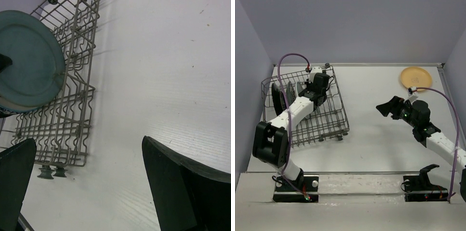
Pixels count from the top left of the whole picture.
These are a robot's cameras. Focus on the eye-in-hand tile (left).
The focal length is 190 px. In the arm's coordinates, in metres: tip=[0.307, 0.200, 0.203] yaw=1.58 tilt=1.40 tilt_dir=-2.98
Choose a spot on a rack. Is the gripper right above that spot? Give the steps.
Rack: pixel (70, 111)
Going straight down, the gripper lands at: (177, 170)
Offset right in the image ≈ -0.220 m
Offset up in the image ≈ 0.172 m
Image right, in the arm's axes = (cos(yaw), sin(yaw)) = (cos(1.58), sin(1.58)) = (-0.009, 1.000)
Image up, in the arm's axes = (-sin(yaw), cos(yaw)) = (-1.000, -0.009)
Move = offset right · image right + offset up · image up = -0.220 · (-0.009, 1.000) + 0.172 · (-1.000, -0.009) = (-0.170, -0.222) m
Goal = tip + move = (0.307, 0.200) + (-0.170, -0.222) = (0.137, -0.022) m
Distance to move = √((-0.170)² + (-0.222)²) = 0.280 m
Lined up (within 0.02 m)? 0.280 ≥ 0.02, so no
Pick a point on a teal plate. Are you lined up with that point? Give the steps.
Teal plate: pixel (22, 57)
Going straight down, the gripper lands at: (177, 170)
Offset right in the image ≈ -0.248 m
Offset up in the image ≈ 0.271 m
Image right, in the arm's axes = (cos(yaw), sin(yaw)) = (cos(1.58), sin(1.58)) = (-0.009, 1.000)
Image up, in the arm's axes = (-sin(yaw), cos(yaw)) = (-1.000, -0.009)
Move = offset right · image right + offset up · image up = -0.248 · (-0.009, 1.000) + 0.271 · (-1.000, -0.009) = (-0.269, -0.250) m
Goal = tip + move = (0.307, 0.200) + (-0.269, -0.250) = (0.038, -0.050) m
Distance to move = √((-0.269)² + (-0.250)²) = 0.367 m
Lined up (within 0.02 m)? 0.367 ≥ 0.02, so no
